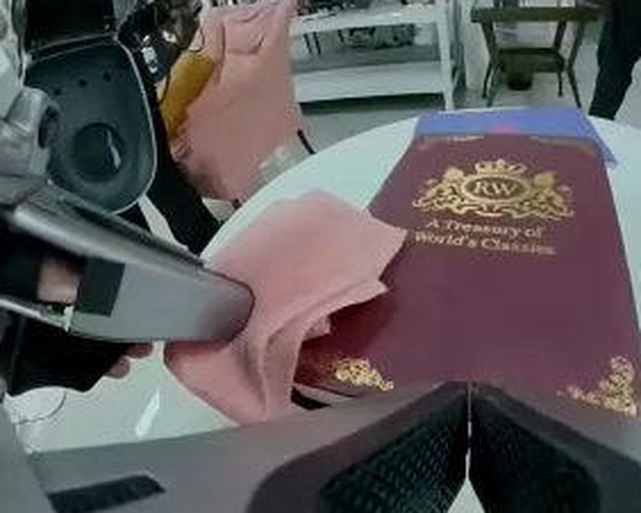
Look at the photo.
Operator: Tell me the distance from the camera to the spot at pixel (433, 507). Tell me briefly.
Robot: Around 85 mm.
Operator: What's the distance from my viewpoint to the spot at pixel (412, 73)? Tell me briefly.
Robot: Around 2027 mm.
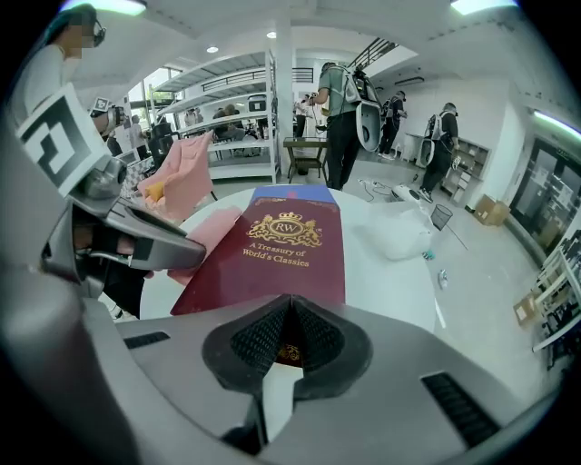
Operator: Tell me the distance from the camera to the spot at pixel (215, 285). Tell me briefly.
Robot: Around 121 mm.
Operator: What's the distance from my viewpoint to the spot at pixel (221, 205)? Tell me briefly.
Robot: Around 332 mm.
